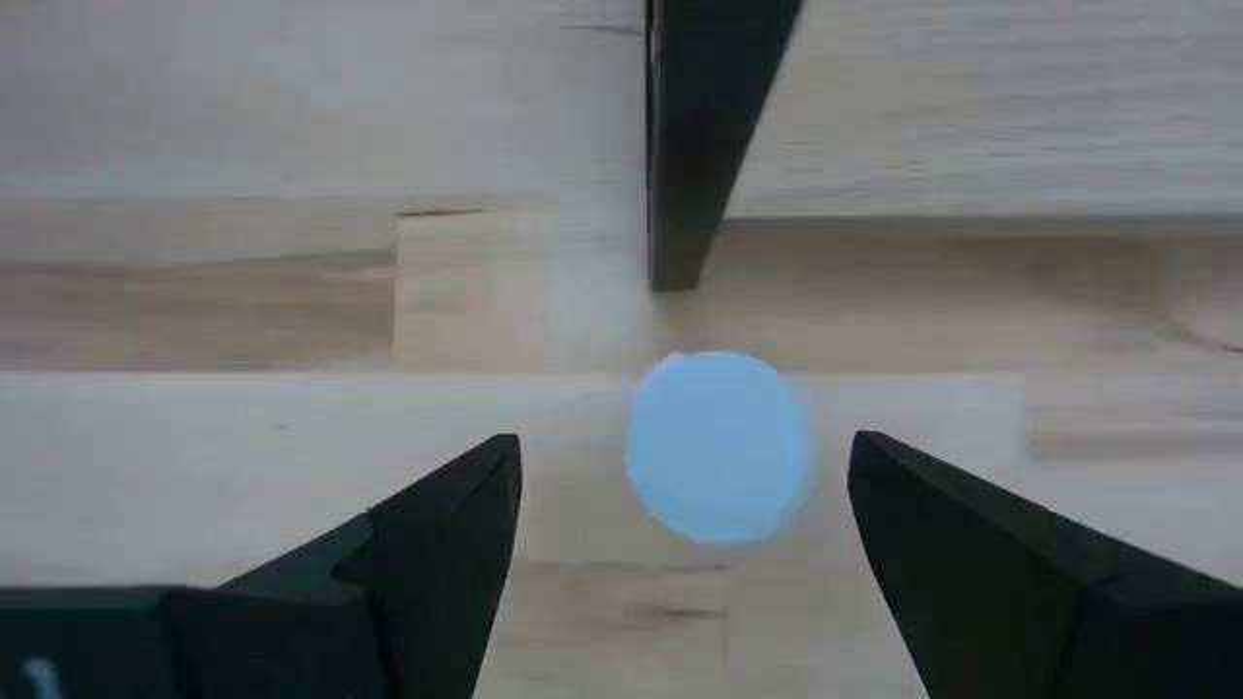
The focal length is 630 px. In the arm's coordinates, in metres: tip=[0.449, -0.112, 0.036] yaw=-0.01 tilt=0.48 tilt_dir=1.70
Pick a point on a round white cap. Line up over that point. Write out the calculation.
Round white cap: pixel (717, 443)
Spot straight below the gripper: (688, 459)
Offset right in the image ≈ 0.004 m
Offset up in the image ≈ 0.003 m
Image right, in the arm's axes = (cos(yaw), sin(yaw)) = (cos(-0.01), sin(-0.01)) = (1.000, -0.010)
Image up, in the arm's axes = (-sin(yaw), cos(yaw)) = (0.010, 1.000)
Move = offset right · image right + offset up · image up = 0.004 · (1.000, -0.010) + 0.003 · (0.010, 1.000) = (0.004, 0.003) m
Goal = tip + move = (0.449, -0.112) + (0.004, 0.003) = (0.453, -0.109) m
Distance to move = √(0.004² + 0.003²) = 0.005 m
Lined up before moving (within 0.02 m)? 0.005 < 0.02, so yes
